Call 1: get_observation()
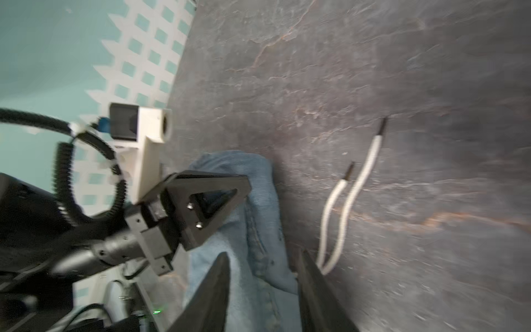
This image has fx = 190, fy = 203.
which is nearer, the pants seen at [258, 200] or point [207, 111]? The pants seen at [258, 200]
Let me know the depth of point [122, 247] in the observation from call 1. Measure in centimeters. 15.5 cm
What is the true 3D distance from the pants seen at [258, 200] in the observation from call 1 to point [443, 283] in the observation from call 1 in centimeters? 17.7 cm
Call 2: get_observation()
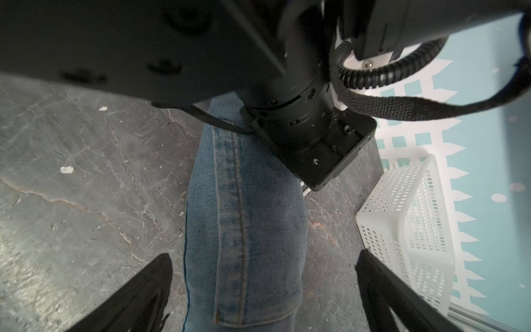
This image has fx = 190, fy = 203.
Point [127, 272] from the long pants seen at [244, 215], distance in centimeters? 20.2 cm
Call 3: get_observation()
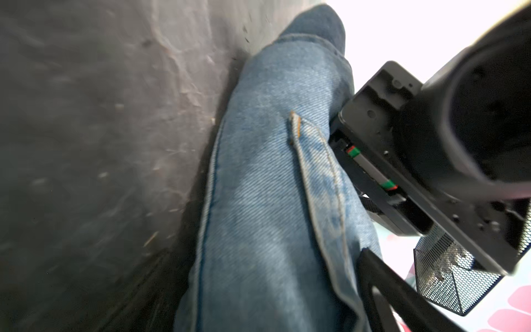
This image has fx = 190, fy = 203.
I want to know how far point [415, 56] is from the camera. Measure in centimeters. 41.4 cm
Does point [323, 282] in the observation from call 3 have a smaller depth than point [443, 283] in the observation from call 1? Yes
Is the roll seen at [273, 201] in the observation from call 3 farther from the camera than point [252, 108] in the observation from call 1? No
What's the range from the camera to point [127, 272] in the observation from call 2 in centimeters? 23.6 cm
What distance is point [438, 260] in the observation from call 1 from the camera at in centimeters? 15.9 cm
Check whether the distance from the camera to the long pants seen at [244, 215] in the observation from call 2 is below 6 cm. No
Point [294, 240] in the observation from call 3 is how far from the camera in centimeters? 7.2 cm
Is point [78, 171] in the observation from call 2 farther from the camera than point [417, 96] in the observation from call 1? Yes
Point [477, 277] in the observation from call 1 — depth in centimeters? 14.5 cm
